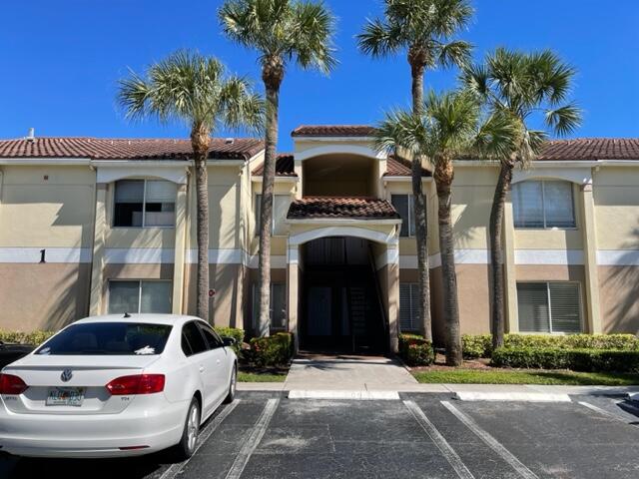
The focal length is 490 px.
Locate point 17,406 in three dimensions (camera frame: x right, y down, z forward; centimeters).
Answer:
(-296, 164, 482)

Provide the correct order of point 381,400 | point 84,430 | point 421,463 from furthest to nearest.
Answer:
point 381,400, point 421,463, point 84,430

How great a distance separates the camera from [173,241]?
15.8m

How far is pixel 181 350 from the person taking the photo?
5.91 meters

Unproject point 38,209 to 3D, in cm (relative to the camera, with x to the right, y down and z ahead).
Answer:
(-915, -99, 1600)

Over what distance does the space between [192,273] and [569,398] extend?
36.3 ft

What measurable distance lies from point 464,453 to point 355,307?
1105 cm

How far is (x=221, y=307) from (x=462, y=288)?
779 centimetres

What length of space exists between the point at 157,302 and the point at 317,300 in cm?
655

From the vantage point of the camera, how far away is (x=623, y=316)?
15.9 meters

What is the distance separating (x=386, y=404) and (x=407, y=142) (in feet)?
22.1

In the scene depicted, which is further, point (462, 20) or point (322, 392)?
point (462, 20)

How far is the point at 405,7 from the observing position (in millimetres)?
14164

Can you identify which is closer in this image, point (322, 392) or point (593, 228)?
point (322, 392)

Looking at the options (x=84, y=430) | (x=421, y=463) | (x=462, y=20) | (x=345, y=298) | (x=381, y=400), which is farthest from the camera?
(x=345, y=298)

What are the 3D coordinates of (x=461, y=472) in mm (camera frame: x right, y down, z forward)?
(1578, 2585, 5449)

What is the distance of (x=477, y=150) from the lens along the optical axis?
12.8m

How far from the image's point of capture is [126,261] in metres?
15.7

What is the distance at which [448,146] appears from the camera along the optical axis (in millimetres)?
12258

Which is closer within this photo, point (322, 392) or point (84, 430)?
point (84, 430)

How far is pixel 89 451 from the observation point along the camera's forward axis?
4.70 meters

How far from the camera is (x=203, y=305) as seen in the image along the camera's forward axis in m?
13.6

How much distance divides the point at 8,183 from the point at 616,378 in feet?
60.6
